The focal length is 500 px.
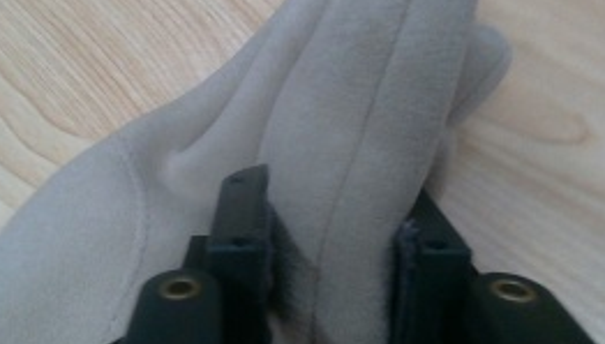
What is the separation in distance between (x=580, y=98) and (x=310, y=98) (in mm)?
93

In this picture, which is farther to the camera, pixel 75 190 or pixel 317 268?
pixel 75 190

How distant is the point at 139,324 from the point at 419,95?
5.5 centimetres

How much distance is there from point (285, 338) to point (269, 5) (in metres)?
0.115

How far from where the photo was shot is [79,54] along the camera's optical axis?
15.9 cm

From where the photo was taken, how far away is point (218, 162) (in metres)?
0.125

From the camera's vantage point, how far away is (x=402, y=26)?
3.15 inches

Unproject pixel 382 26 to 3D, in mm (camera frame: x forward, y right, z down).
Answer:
(81, 12, -23)

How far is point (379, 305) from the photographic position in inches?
3.31

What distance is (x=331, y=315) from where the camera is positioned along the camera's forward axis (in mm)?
85

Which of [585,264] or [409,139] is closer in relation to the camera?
[409,139]

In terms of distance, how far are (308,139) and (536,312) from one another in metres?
0.044

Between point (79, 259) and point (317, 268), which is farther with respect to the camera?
point (79, 259)

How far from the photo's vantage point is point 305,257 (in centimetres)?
8.6

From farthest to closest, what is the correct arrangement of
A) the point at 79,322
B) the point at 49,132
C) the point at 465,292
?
the point at 49,132 > the point at 79,322 > the point at 465,292

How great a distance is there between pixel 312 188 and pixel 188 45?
91 mm

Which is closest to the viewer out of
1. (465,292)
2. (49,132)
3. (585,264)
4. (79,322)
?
(465,292)

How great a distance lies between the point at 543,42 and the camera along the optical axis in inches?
6.04

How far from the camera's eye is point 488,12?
0.160m

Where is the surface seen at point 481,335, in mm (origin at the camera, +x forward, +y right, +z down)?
(65, 23, 21)

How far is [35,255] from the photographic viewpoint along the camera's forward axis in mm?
114

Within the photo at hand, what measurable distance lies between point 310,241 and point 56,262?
65 millimetres

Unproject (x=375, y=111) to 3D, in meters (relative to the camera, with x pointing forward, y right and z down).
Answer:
(0.084, 0.012, -0.010)
